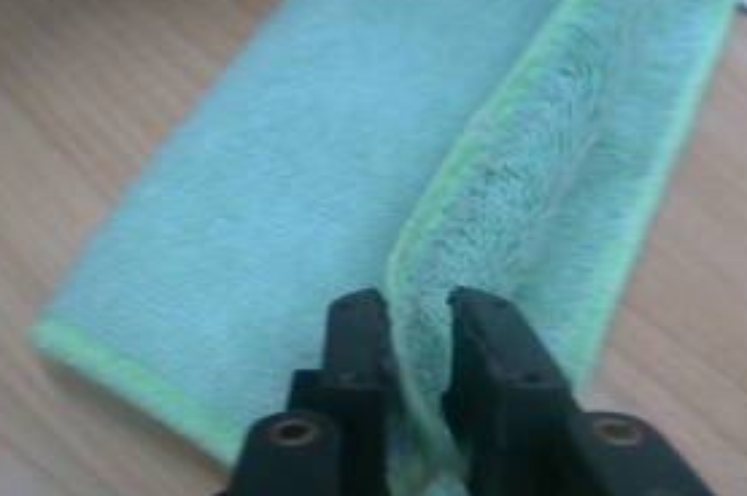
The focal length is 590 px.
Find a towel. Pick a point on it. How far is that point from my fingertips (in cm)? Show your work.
Where the fingertips would meet: at (412, 338), depth ≈ 11.2 cm
Towel: at (424, 149), depth ≈ 15.9 cm
Forward = object depth − fingertip depth = 15.9 − 11.2 = 4.7 cm
Right of the fingertips ≈ 0.7 cm
Down from the fingertips ≈ -4.8 cm
Total distance = √(forward² + right² + down²) = √(4.7² + 0.7² + (-4.8)²) = 6.8 cm
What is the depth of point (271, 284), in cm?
14.3
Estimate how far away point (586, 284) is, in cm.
13.8
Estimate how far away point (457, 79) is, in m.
0.168
